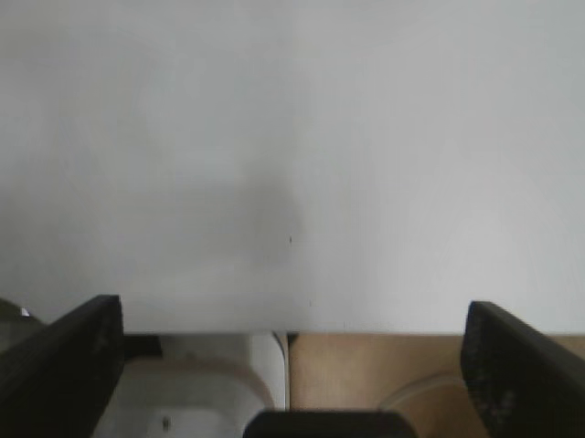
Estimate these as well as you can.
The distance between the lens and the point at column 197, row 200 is 27.1 cm.
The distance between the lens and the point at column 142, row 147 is 27.1 cm.
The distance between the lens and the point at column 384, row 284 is 27.0 cm.
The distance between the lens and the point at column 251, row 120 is 26.9 cm.
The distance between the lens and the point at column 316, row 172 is 26.9 cm.
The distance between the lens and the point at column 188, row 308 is 27.2 cm.
